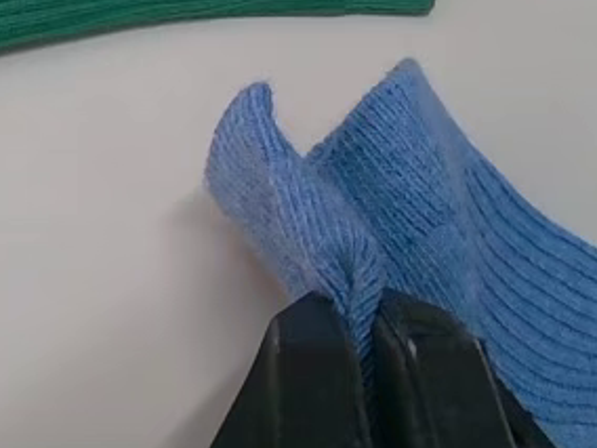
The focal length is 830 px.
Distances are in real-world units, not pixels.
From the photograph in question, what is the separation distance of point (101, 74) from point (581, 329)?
98mm

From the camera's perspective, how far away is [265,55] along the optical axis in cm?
17.1

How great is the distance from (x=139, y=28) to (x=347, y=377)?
116 millimetres

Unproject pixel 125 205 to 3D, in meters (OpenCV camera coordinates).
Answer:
(-0.029, -0.003, 0.138)

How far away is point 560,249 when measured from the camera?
0.13 metres

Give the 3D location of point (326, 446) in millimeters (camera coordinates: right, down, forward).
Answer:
(2, 17, 65)

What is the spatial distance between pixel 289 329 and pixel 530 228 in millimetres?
63

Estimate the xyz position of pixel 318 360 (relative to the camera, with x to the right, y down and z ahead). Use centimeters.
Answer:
(0.2, 1.2, 7.4)

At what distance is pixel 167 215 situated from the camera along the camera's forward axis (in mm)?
138

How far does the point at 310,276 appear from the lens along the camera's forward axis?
0.09 meters

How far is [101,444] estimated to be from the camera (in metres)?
0.11

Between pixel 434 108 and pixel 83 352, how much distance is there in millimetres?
63

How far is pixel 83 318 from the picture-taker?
12.3 centimetres

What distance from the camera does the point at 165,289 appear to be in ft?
0.42

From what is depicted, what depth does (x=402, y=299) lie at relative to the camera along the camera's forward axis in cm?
8.7

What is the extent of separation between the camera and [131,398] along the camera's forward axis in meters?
0.12
